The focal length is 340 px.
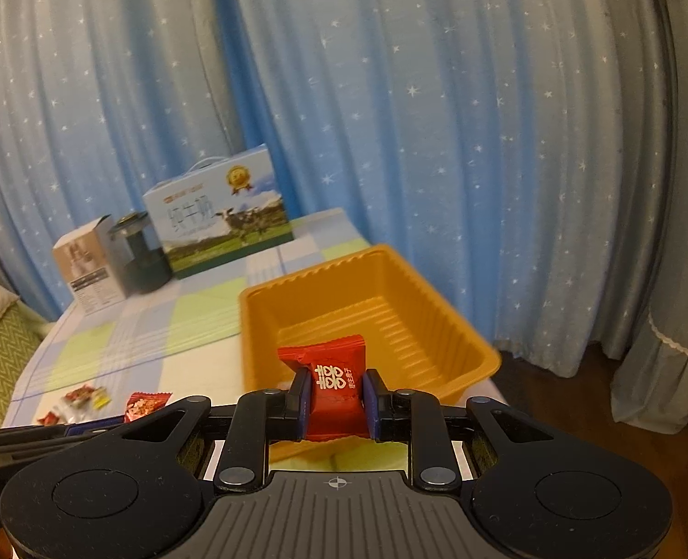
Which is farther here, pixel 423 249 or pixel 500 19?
pixel 423 249

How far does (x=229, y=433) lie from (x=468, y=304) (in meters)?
1.030

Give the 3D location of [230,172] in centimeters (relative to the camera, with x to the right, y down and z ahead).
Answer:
(-21.8, -20.9, 62.2)

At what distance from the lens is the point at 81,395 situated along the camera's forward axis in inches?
15.22

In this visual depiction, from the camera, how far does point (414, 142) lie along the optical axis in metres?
0.784

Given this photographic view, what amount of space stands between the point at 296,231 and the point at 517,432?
0.718 m

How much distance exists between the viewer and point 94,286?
0.627 m

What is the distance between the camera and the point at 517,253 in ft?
3.242

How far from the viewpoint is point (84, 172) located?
0.834 meters

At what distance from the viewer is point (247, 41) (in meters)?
0.654

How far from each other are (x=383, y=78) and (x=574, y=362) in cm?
110.5

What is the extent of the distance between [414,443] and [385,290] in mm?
403

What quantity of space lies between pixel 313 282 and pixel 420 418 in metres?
0.382

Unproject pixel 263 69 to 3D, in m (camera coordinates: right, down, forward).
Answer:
(-0.181, -0.483, 0.670)

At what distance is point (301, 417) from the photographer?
9.1cm

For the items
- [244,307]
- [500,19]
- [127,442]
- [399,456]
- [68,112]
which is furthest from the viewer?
[68,112]

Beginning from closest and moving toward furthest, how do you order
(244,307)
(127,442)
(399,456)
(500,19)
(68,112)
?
(127,442), (399,456), (244,307), (500,19), (68,112)

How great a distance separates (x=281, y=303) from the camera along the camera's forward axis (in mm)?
452

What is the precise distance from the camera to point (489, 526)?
0.041 meters

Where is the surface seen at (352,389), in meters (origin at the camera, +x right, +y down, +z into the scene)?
(0.003, 0.042, 0.128)

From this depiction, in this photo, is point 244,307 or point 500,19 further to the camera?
point 500,19

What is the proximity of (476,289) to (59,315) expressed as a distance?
67.97 inches

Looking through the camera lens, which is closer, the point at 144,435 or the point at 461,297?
the point at 144,435
